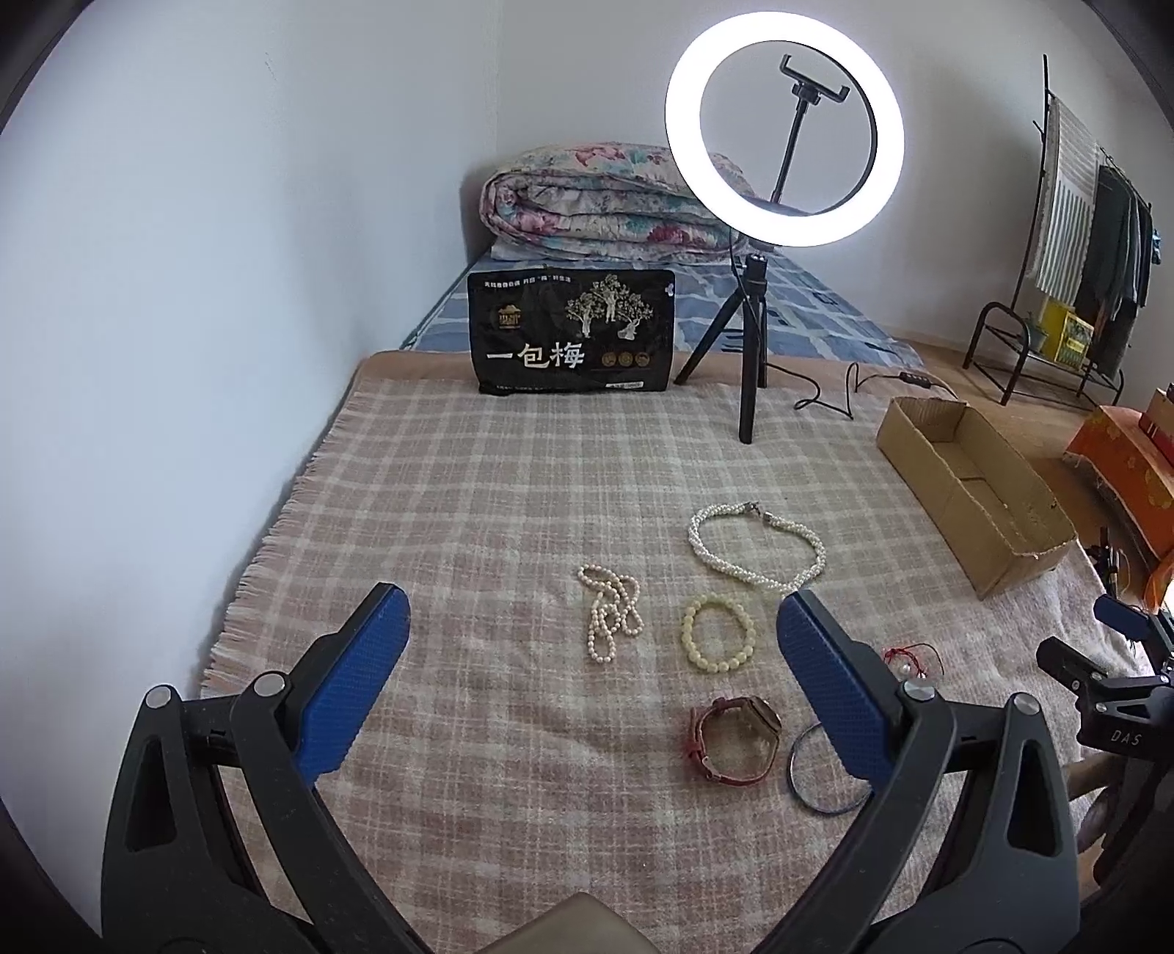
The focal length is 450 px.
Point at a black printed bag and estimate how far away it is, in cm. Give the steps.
Pixel: (544, 329)
Opposite edges: (469, 332), (673, 328)
Span in the image = sqrt((673 - 469)**2 + (332 - 328)**2) = 204 px
Physical span ~ 23.3 cm
Distance = focal length * physical span / span in the image = 450 * 23.3 / 204 = 51.4 cm
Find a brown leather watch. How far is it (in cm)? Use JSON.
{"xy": [764, 720], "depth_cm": 22.5}
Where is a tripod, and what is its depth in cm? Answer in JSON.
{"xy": [748, 296], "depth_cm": 44.4}
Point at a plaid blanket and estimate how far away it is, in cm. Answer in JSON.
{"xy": [511, 773], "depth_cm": 21.4}
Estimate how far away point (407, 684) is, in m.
0.25
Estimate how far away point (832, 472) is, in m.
0.43
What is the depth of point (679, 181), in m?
0.95
